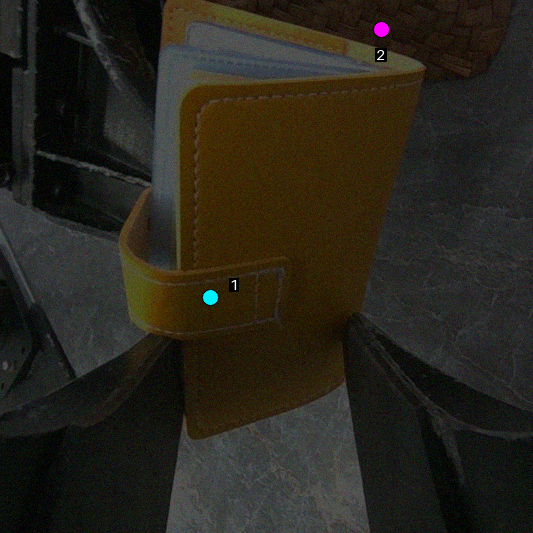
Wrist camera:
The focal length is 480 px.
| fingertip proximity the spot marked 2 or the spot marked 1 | the spot marked 1 |
